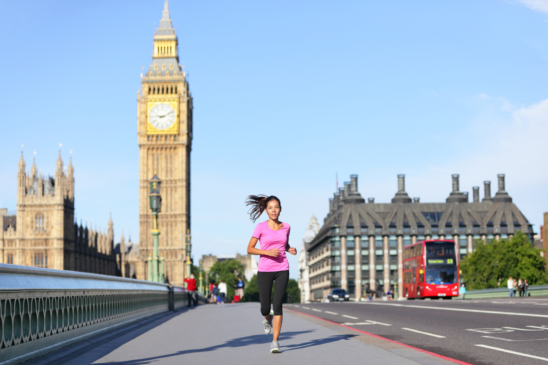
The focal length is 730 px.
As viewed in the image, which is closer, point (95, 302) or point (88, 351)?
point (88, 351)

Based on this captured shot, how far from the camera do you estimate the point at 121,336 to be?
1247cm

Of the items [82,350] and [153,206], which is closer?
[82,350]

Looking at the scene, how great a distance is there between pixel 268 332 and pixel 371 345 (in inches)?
56.1

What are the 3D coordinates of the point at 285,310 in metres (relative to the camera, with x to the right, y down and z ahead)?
(0.39, 4.48, 25.55)

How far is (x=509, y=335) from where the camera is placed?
37.2 ft

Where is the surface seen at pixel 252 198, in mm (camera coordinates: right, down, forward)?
(-284, 220, 9766)

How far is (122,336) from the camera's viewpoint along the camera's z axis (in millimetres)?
12461

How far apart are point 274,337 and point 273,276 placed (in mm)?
757

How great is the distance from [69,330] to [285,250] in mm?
3272

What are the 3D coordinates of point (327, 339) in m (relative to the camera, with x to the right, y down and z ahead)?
(0.82, 2.41, 11.22)

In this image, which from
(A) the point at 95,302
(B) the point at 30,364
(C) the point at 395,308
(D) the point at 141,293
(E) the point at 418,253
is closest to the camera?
(B) the point at 30,364

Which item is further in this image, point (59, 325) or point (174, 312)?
point (174, 312)

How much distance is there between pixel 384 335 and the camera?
1259 cm

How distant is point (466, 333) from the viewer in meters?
12.3

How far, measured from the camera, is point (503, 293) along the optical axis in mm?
46531

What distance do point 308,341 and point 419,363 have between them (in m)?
3.17

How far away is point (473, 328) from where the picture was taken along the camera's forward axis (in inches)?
521

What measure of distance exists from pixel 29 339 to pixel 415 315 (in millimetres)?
12526

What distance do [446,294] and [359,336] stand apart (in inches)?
1228

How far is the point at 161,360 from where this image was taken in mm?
8602

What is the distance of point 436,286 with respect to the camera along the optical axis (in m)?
41.5

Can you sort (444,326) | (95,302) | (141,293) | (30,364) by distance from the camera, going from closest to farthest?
(30,364)
(95,302)
(444,326)
(141,293)
